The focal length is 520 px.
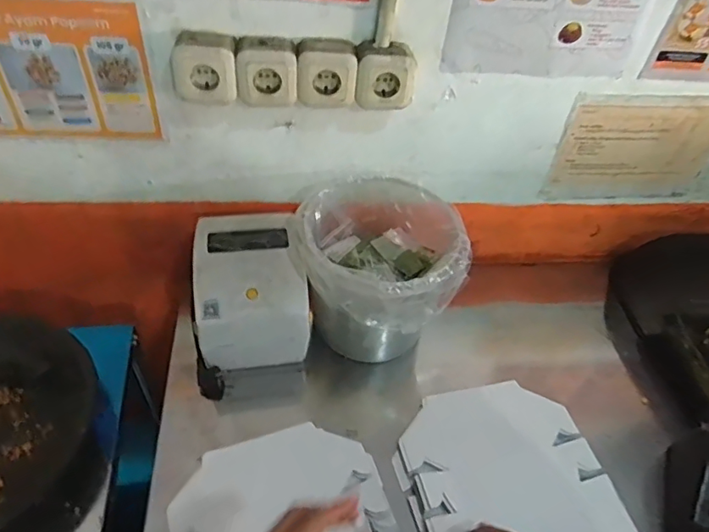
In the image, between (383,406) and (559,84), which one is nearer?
(559,84)

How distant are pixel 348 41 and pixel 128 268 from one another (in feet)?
2.11

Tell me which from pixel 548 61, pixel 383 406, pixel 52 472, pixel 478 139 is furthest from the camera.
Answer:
pixel 383 406

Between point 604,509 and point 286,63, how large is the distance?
0.77 metres

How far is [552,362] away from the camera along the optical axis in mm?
1419

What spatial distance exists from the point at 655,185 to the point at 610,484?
57.9cm

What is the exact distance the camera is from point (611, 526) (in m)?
0.74

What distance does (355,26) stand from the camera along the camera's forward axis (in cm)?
72.1

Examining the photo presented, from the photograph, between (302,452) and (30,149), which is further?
(30,149)

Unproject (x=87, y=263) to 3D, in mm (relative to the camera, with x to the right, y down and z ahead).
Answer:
(-527, -6, 1034)

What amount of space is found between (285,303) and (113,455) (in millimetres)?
329

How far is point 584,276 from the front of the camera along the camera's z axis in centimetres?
117.0

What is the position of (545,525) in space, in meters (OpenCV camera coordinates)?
(0.271, 0.369, 0.744)

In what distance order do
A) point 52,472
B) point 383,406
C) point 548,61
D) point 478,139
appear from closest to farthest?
1. point 52,472
2. point 548,61
3. point 478,139
4. point 383,406

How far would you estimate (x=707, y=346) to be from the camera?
97.3 centimetres

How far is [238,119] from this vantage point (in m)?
0.82

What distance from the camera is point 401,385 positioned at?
1.02 m

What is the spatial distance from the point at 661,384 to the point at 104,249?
107.9 centimetres

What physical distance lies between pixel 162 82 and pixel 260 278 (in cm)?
31.5

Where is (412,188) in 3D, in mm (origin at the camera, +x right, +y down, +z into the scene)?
(98, -130, 881)

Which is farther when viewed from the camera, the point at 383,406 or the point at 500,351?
the point at 500,351

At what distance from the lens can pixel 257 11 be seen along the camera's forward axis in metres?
0.70

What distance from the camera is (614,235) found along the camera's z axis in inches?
42.93
